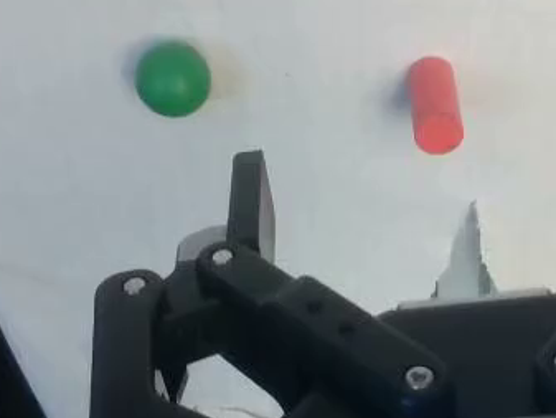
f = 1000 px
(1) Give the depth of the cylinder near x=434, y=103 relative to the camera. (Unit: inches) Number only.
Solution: 22.9
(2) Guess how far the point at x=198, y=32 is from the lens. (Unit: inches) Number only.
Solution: 24.2
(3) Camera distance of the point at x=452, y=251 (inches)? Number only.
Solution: 28.5
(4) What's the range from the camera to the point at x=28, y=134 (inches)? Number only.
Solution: 26.6
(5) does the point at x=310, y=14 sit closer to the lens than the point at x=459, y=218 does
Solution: yes
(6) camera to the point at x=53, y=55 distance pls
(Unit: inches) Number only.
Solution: 24.9
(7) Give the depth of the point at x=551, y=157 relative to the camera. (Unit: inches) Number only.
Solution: 26.1
